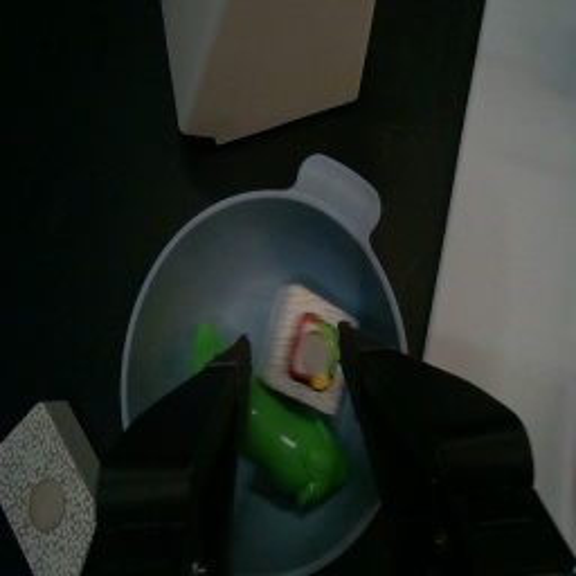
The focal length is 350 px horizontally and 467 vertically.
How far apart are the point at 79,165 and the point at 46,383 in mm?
99

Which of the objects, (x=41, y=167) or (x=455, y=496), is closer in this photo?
(x=455, y=496)

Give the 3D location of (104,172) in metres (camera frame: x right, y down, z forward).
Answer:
(-0.113, -0.054, 0.214)

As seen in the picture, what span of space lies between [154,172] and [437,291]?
172mm

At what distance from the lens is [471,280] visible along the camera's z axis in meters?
0.191

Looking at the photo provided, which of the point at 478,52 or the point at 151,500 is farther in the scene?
the point at 478,52

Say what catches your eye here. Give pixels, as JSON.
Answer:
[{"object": "beige block", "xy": [268, 64]}]

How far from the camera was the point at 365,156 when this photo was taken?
0.675ft

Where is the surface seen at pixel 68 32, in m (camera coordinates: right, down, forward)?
(-0.146, -0.128, 0.231)

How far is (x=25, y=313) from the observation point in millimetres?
203

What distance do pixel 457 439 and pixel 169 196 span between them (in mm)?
184

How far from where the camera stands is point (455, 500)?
0.233 ft

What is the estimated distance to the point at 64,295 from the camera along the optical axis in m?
0.203

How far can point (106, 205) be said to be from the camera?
21.0 centimetres

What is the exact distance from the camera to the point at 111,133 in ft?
0.714

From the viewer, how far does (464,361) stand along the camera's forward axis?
0.185 m

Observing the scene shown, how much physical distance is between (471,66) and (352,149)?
0.084 meters

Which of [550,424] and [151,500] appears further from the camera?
[550,424]
